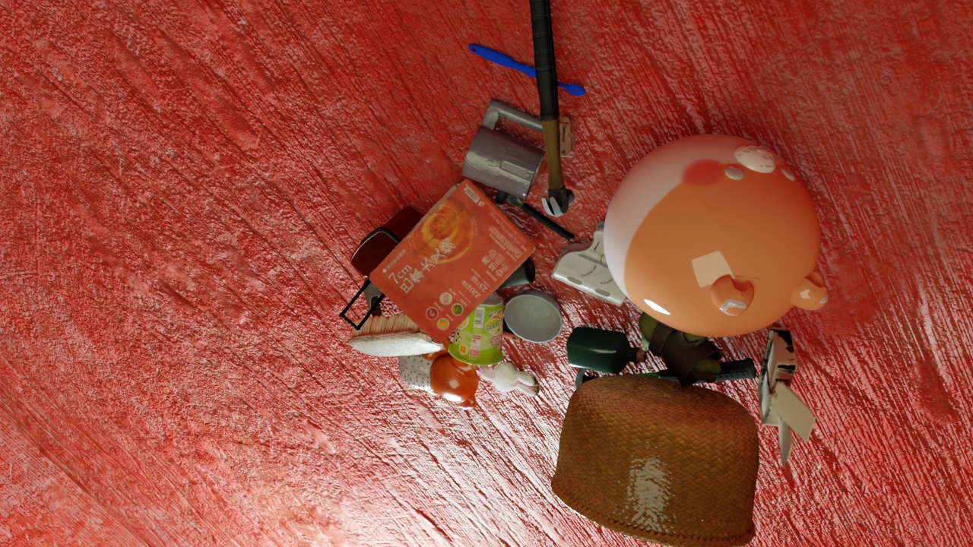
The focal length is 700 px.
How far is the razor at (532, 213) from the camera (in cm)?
112.7
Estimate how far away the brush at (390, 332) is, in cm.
129.3
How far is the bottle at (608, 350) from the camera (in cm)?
120.4
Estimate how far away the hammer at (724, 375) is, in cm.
123.2
